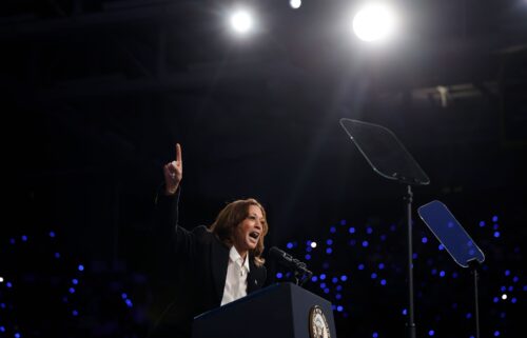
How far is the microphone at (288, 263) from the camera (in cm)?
586.3
